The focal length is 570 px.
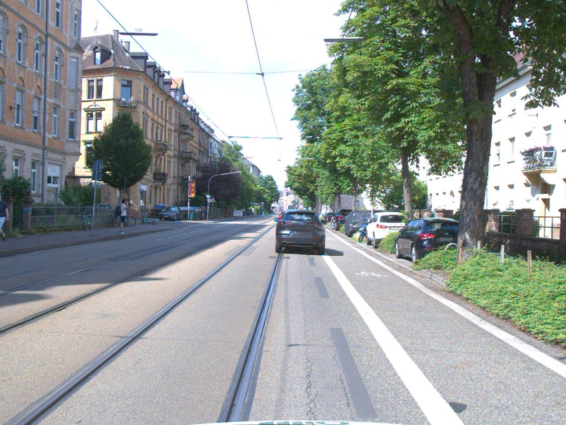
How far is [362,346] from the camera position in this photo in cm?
649

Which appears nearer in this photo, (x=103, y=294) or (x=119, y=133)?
(x=103, y=294)

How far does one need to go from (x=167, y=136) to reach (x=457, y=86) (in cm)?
6753

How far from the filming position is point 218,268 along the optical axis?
570 inches

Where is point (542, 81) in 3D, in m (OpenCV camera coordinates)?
(7.47, -3.58, 16.54)

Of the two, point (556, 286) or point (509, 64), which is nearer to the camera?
point (556, 286)

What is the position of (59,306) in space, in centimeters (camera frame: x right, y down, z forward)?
(-338, 135, 860)

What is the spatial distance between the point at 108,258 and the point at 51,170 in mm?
27695

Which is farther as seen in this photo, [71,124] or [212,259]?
[71,124]

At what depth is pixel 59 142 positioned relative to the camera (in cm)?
4170

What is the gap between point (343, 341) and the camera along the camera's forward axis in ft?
22.1

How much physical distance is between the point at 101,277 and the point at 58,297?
2.60m

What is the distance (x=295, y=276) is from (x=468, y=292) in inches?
156

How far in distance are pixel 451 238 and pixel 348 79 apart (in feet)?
23.9

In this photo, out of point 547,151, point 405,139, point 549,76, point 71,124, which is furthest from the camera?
point 71,124

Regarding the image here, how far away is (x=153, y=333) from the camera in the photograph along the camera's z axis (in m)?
6.87

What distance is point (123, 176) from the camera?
154ft

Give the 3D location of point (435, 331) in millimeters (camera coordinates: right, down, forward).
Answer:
(2025, 1500, 7629)

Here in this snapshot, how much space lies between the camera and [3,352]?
5.72 m

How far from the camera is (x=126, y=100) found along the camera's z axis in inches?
2689

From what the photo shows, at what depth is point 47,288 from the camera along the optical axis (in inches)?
401

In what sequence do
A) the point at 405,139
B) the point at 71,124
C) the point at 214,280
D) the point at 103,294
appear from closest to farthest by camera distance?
the point at 103,294 → the point at 214,280 → the point at 405,139 → the point at 71,124

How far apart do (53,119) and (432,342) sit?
39726mm
